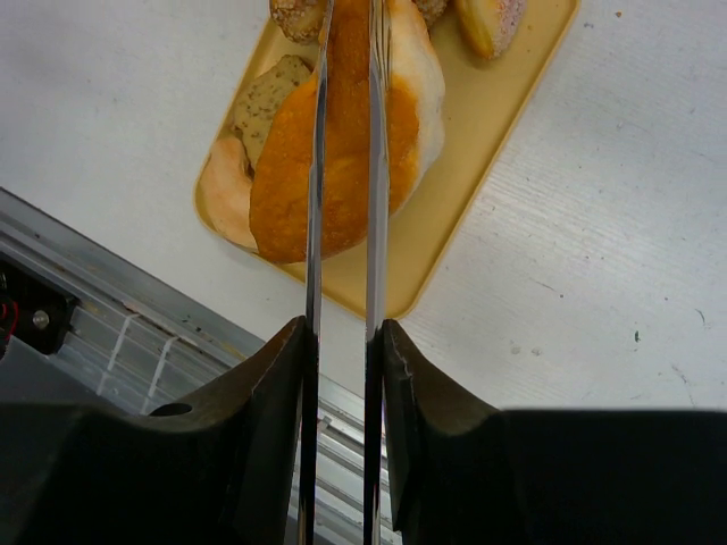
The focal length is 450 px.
Camera-to-point at (477,281) range? Tell me briefly.

About 35.8 centimeters from the camera.

Camera-to-point at (638,162) range? Tell me briefly.

About 32.4 centimeters from the camera.

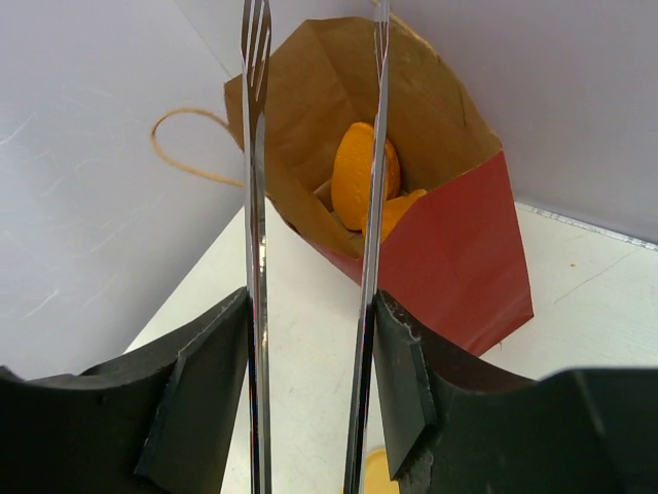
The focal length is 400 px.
Camera-to-point at (441,109) range? Tell me briefly.

About 36.3 centimeters from the camera.

Camera-to-point at (193,115) range? Tell me briefly.

About 68.5 centimeters from the camera.

